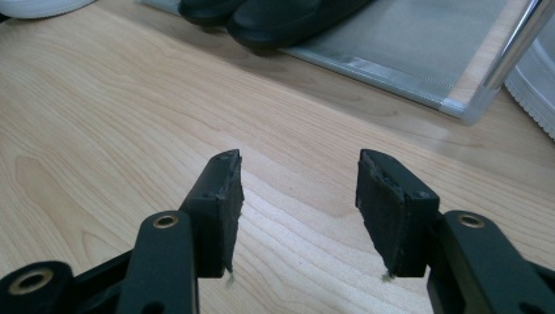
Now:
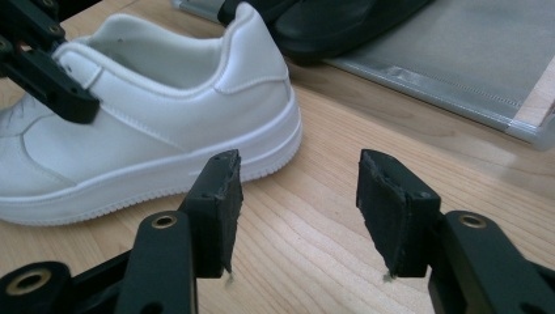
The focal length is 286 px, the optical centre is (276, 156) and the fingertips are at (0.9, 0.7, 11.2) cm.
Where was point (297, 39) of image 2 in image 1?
[255, 30]
